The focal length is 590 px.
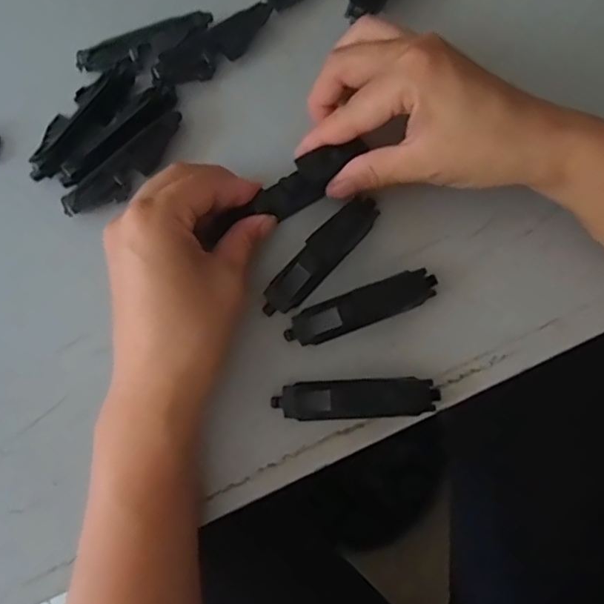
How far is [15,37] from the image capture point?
349 mm

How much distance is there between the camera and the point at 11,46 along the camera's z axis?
349 millimetres

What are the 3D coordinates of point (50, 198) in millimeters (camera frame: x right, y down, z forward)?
(-141, -58, 316)

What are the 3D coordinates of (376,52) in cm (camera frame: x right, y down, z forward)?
(3.7, -12.4, 28.6)

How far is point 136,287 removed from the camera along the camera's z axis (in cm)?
24.6

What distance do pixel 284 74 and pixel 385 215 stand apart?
0.348 feet

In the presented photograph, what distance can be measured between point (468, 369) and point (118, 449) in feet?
0.585

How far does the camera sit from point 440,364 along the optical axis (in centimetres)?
31.4

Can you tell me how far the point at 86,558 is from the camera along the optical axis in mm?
240

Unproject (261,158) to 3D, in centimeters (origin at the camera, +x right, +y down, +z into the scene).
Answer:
(-2.5, -8.7, 35.1)

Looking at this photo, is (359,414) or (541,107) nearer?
(541,107)

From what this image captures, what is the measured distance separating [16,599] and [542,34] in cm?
42.2

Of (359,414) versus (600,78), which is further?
(600,78)

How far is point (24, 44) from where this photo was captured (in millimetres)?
351

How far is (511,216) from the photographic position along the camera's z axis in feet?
1.077

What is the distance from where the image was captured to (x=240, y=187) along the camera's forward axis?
29.6 cm

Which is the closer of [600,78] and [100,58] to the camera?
[100,58]

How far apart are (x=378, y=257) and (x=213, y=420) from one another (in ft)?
0.415

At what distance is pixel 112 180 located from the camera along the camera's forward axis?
0.306 metres

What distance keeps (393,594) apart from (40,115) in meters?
0.572

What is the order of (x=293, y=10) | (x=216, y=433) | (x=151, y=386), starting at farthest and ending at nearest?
(x=293, y=10)
(x=216, y=433)
(x=151, y=386)

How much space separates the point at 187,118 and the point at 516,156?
0.591 feet

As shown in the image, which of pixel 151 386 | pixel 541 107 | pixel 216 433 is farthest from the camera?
pixel 216 433
